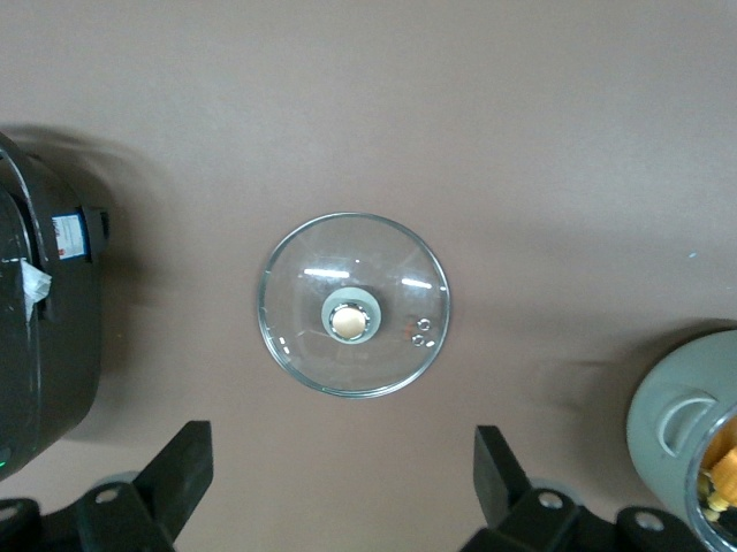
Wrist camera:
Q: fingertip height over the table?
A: 39.7 cm
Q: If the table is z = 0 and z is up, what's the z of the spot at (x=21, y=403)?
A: 16.4 cm
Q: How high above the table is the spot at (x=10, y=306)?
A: 16.9 cm
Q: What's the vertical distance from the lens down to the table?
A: 54.3 cm
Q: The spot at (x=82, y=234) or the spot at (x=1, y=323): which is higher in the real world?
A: the spot at (x=1, y=323)
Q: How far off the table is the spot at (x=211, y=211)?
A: 0.0 cm
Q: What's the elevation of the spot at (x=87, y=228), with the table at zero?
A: 6.8 cm
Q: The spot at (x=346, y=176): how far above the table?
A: 0.0 cm
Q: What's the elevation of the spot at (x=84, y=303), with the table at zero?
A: 8.0 cm
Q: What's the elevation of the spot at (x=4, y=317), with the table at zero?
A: 17.4 cm
